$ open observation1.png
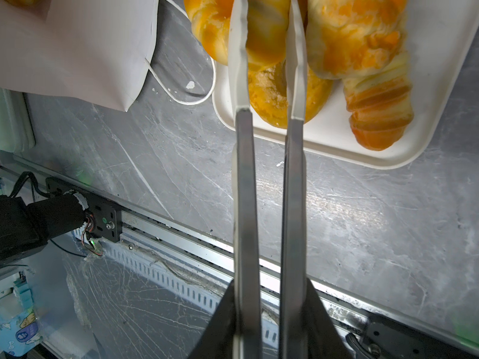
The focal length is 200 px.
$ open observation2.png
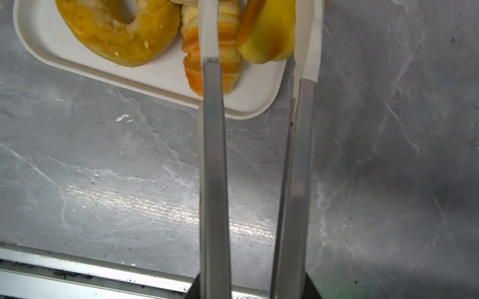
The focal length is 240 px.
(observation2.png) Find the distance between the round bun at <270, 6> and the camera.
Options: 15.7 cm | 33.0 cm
15.7 cm
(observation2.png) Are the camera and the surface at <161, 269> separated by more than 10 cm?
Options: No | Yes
Yes
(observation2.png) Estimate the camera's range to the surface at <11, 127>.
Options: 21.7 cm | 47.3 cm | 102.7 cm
21.7 cm
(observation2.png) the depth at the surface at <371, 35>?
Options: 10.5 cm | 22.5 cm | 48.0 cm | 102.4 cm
22.5 cm
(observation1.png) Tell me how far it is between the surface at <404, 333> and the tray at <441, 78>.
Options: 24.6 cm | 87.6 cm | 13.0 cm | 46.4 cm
24.6 cm
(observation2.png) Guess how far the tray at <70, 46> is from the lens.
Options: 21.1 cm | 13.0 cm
21.1 cm
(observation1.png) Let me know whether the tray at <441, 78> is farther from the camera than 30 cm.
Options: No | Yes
No
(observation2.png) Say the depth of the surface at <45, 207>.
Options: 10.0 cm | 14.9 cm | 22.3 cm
22.3 cm
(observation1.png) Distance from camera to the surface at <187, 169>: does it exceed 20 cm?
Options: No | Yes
Yes
